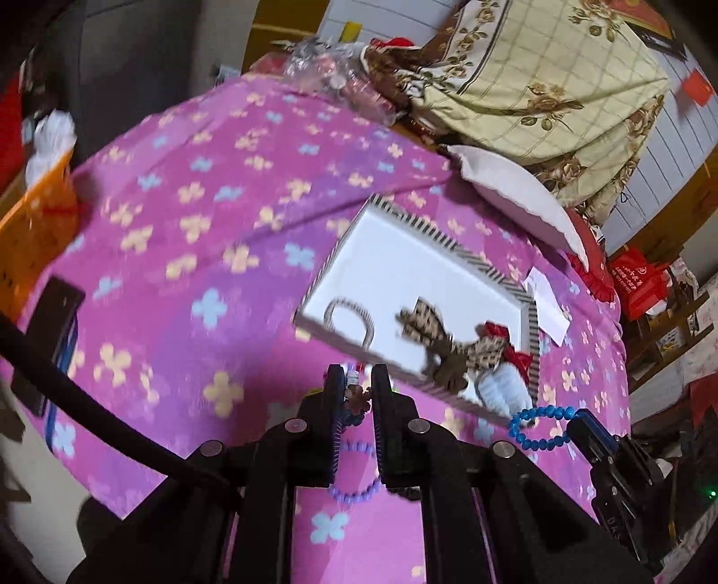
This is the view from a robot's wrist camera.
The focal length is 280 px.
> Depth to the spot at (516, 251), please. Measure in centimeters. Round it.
Approximately 54cm.
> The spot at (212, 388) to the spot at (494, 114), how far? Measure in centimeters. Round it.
Straight line: 106cm.
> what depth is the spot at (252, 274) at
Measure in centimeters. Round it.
29cm.
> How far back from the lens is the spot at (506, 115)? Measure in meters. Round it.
It's about 0.69m away.
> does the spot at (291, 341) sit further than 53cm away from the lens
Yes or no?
No
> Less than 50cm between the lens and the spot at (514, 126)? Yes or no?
No
